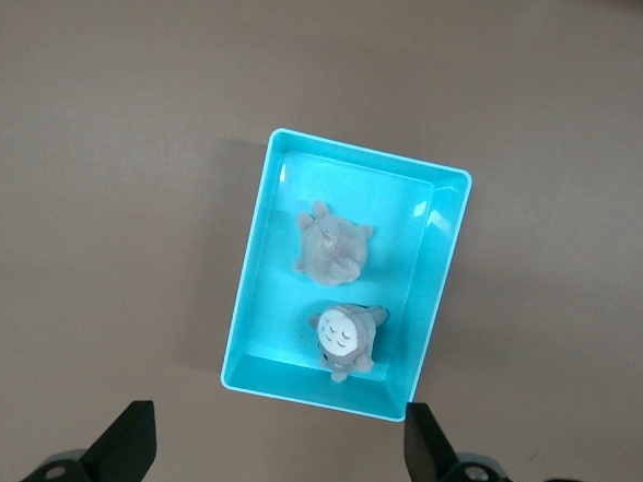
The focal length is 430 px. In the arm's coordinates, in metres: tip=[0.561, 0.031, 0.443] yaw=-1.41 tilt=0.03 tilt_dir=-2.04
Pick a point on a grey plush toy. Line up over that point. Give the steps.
Grey plush toy: at (345, 327)
Spot straight below the gripper: (290, 276)
Offset right in the image ≈ 0.069 m
Offset up in the image ≈ -0.059 m
Image right, in the arm's axes = (cos(yaw), sin(yaw)) = (cos(-1.41), sin(-1.41)) = (0.160, -0.987)
Image up, in the arm's axes = (-sin(yaw), cos(yaw)) = (0.987, 0.160)
Move = offset right × image right + offset up × image up = 0.069 × (0.160, -0.987) + (-0.059) × (0.987, 0.160) = (-0.047, -0.078) m
New position = tip + move = (0.561, 0.031) + (-0.047, -0.078) = (0.514, -0.047) m
Distance to move = √((-0.047)² + (-0.078)²) = 0.091 m
Lined up to begin with (within 0.02 m)? 0.091 ≥ 0.02, so no
